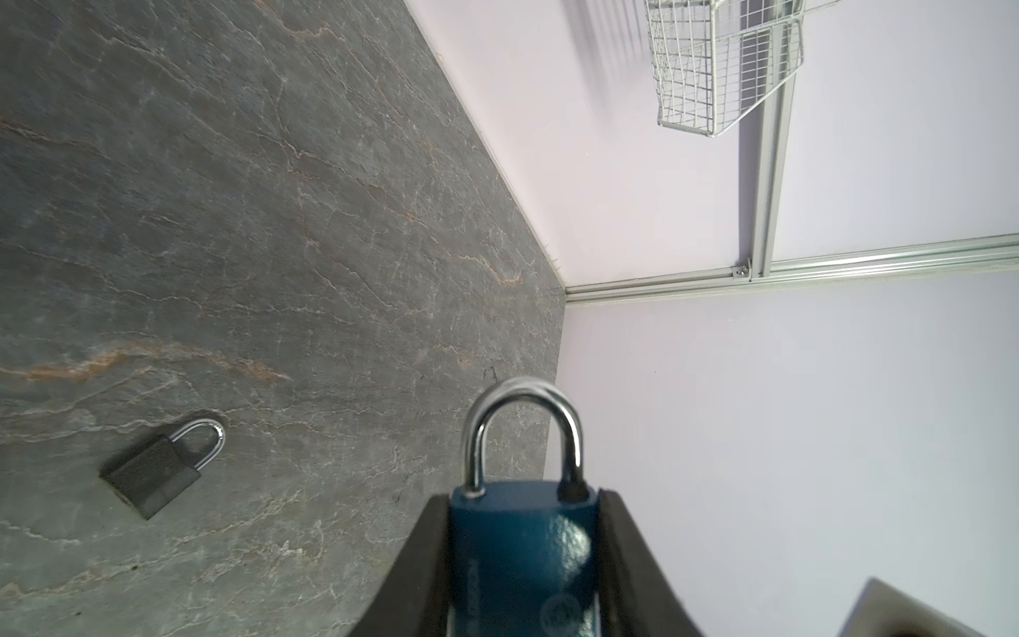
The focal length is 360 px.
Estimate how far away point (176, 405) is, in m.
0.21
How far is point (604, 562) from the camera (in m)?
0.08
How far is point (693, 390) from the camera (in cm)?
67.7
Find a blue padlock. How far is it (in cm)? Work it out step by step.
Position in the image: (521, 527)
Opposite edges: (449, 506), (597, 506)
Apparent span = 597 − 449 = 148 px
True span ≈ 3.5 cm
Distance from the camera = focal length × true span / apparent span = 360 × 3.5 / 148 = 8.5 cm
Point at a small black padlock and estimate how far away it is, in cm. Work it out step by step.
Position in the image: (154, 476)
Opposite edges: (152, 440), (189, 485)
Apparent span = √((189 − 152)² + (485 − 440)²) = 58 px
True span ≈ 3.1 cm
Distance from the camera = focal length × true span / apparent span = 360 × 3.1 / 58 = 19.2 cm
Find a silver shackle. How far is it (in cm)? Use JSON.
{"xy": [521, 388], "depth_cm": 8.9}
